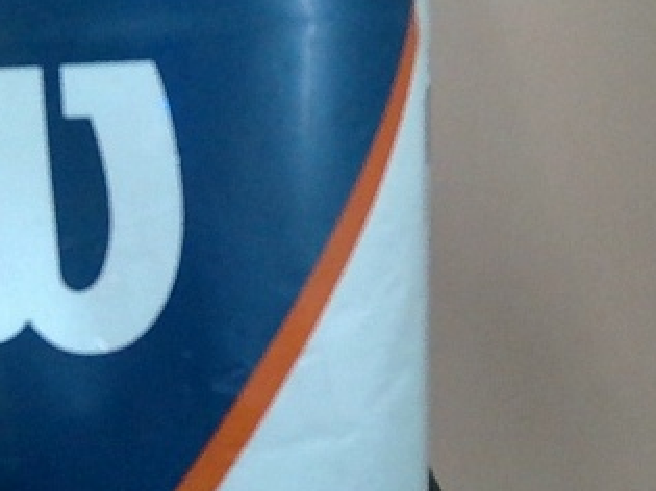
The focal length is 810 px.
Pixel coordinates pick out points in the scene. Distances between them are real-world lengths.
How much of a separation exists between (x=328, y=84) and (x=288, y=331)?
0.089ft

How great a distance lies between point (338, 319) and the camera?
0.301 ft

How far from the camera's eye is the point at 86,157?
0.079 m

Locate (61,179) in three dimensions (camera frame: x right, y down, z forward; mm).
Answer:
(-27, -7, 80)

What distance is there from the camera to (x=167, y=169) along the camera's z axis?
0.263 feet

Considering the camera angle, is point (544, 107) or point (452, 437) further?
point (544, 107)

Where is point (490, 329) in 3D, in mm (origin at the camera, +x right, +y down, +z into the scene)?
(75, 39, 382)

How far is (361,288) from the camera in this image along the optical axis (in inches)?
3.65

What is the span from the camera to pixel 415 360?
103 mm

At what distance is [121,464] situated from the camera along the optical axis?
88 millimetres

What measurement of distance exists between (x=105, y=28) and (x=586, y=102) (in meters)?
0.393

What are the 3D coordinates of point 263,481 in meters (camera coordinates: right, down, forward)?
(-0.007, 0.027, 0.092)

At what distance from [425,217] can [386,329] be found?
15mm

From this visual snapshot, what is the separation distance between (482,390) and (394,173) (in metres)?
0.295

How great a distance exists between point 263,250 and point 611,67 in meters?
0.402

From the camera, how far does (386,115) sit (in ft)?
0.297

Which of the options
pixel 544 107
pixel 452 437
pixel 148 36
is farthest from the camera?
pixel 544 107

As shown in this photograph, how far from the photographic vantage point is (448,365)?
0.374 m

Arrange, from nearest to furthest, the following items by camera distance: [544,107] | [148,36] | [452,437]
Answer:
1. [148,36]
2. [452,437]
3. [544,107]

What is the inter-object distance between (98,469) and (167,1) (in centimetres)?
5.1

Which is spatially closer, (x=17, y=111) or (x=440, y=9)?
(x=17, y=111)

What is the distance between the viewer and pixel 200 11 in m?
0.077

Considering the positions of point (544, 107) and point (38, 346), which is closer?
point (38, 346)
